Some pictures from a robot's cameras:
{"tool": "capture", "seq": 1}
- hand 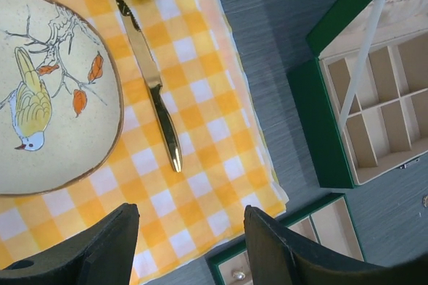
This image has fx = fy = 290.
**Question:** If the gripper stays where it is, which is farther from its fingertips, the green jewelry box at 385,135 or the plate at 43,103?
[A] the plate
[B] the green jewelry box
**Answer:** B

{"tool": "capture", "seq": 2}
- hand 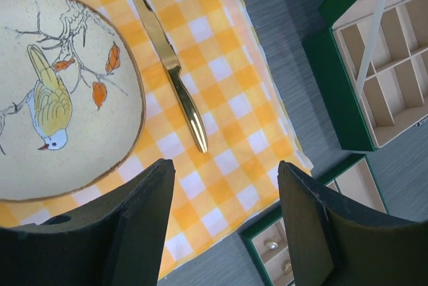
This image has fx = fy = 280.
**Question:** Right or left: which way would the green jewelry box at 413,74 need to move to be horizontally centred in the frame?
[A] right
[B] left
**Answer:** B

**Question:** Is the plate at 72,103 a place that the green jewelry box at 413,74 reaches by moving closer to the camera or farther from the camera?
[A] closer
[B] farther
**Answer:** A

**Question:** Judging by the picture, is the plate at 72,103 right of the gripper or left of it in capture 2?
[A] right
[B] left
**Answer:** B

